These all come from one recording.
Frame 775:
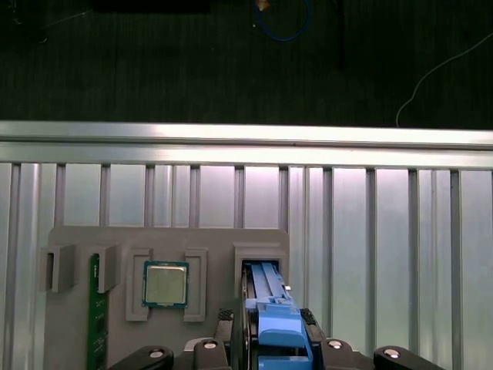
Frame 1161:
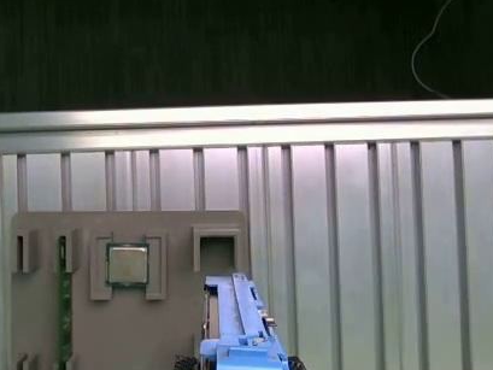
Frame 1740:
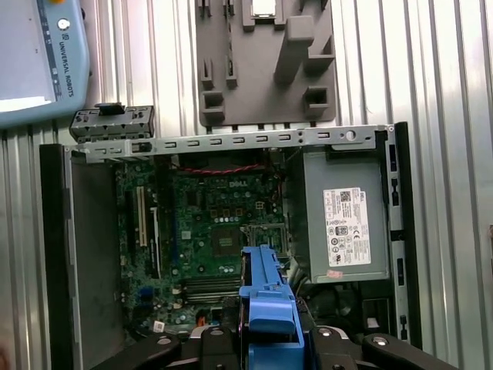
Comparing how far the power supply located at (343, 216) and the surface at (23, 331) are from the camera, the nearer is the power supply located at (343, 216).
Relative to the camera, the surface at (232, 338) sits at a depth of 4.1 inches.
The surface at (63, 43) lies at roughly 17.0 inches from the camera.
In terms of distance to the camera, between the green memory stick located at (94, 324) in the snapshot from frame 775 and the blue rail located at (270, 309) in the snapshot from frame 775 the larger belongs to the green memory stick.
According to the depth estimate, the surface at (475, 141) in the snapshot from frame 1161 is 17.9 inches from the camera.
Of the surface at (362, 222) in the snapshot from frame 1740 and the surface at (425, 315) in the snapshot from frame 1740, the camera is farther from the surface at (425, 315) in the snapshot from frame 1740.
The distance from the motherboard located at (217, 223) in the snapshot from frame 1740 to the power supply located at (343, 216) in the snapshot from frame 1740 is 7.9 inches.
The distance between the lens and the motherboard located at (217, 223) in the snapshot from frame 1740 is 17.6 inches.
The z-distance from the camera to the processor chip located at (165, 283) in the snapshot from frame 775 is 9.8 inches.
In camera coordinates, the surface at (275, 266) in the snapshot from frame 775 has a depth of 9.1 inches.
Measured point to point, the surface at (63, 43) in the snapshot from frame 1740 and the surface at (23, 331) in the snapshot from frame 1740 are 17.1 inches apart.
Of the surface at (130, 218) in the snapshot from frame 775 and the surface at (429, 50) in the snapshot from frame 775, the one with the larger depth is the surface at (429, 50) in the snapshot from frame 775.
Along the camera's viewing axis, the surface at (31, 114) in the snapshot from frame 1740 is 17.2 inches out.
